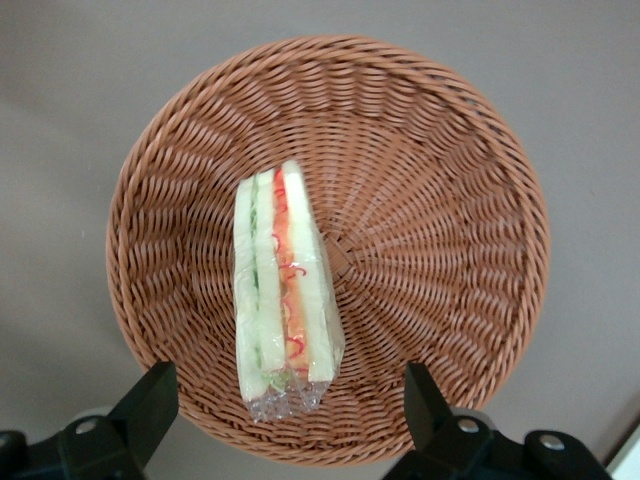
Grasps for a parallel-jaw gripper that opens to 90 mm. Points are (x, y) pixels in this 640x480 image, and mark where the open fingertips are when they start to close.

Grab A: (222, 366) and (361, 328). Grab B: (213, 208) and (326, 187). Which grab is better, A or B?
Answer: A

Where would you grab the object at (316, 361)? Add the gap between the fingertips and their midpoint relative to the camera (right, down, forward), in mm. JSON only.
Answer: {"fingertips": [[219, 330], [352, 299]], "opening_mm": 78, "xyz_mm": [-21, 39, 218]}

